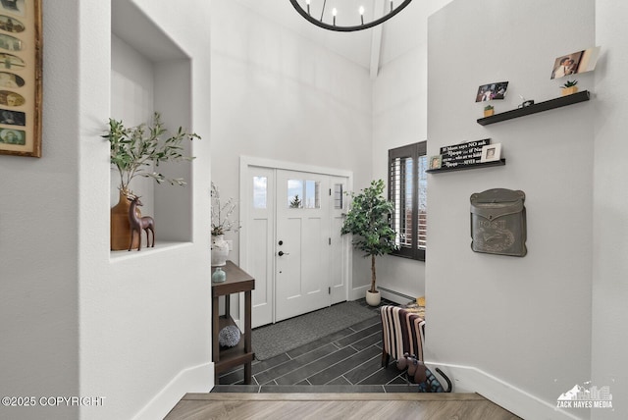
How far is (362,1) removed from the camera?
3.43m

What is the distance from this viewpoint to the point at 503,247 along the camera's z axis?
143cm

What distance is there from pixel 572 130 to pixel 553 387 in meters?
1.30

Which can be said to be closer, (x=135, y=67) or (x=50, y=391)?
(x=50, y=391)

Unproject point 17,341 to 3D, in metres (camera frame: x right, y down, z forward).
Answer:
(-1.03, 0.45, 0.86)

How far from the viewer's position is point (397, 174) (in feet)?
13.6

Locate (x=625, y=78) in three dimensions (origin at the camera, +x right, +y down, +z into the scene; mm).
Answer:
(1311, -555, 1045)

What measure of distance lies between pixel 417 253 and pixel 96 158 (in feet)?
12.6

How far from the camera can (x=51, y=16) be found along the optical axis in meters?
0.92

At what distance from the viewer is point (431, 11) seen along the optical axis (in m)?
3.45

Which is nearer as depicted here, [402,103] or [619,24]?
[619,24]

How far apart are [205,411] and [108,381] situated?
1.98 feet

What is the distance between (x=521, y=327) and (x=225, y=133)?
3163 mm

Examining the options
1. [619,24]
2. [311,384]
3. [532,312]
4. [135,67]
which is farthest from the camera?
[311,384]

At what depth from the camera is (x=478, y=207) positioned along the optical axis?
153 cm

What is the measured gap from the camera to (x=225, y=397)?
4.93 feet

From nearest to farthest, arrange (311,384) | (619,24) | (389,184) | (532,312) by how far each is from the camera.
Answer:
(619,24) < (532,312) < (311,384) < (389,184)

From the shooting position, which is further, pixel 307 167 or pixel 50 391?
pixel 307 167

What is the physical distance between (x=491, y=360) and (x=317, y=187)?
9.52ft

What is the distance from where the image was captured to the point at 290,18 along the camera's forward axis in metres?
3.44

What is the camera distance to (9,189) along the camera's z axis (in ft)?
2.84

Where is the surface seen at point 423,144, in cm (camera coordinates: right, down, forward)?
(164, -98, 372)

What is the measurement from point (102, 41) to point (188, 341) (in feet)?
5.35
